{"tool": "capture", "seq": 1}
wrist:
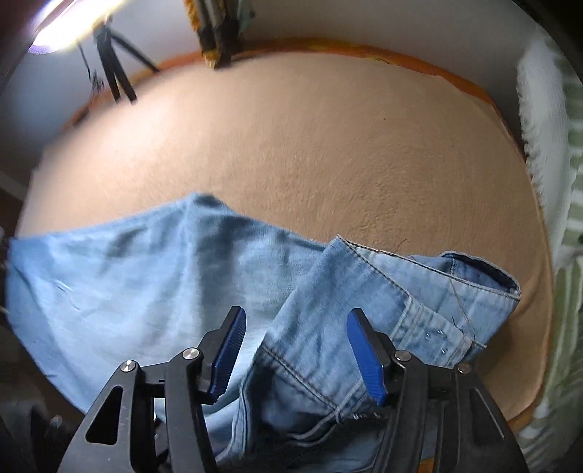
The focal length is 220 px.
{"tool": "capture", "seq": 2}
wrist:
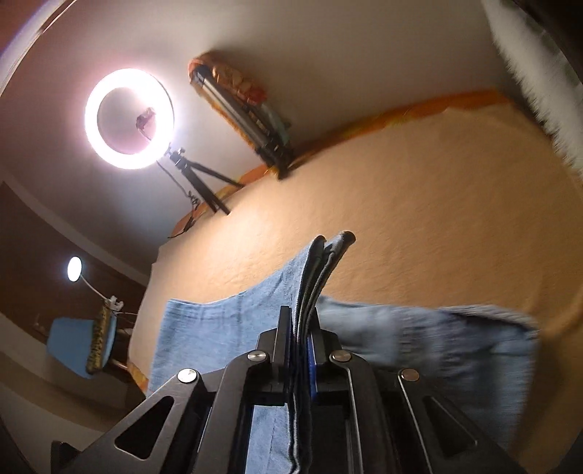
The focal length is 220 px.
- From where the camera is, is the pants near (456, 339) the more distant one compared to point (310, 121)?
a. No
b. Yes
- a. No
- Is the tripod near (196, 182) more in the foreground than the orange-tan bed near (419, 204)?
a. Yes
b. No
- b. No
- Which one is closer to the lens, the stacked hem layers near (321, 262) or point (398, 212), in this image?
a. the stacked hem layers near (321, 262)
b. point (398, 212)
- a. the stacked hem layers near (321, 262)
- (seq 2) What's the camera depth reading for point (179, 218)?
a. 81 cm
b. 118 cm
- a. 81 cm
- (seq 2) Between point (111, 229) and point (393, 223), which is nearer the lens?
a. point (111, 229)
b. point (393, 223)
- b. point (393, 223)
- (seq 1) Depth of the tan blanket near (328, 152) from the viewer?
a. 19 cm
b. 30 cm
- a. 19 cm
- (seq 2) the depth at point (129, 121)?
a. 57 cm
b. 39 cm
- b. 39 cm
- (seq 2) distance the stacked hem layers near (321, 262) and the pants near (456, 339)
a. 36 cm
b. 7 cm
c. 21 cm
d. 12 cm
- d. 12 cm
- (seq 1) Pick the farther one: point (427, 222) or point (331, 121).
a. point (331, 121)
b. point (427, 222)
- a. point (331, 121)
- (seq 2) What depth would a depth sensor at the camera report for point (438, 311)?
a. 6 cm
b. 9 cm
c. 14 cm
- c. 14 cm
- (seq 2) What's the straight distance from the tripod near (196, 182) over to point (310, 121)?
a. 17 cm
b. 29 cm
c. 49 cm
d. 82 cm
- b. 29 cm
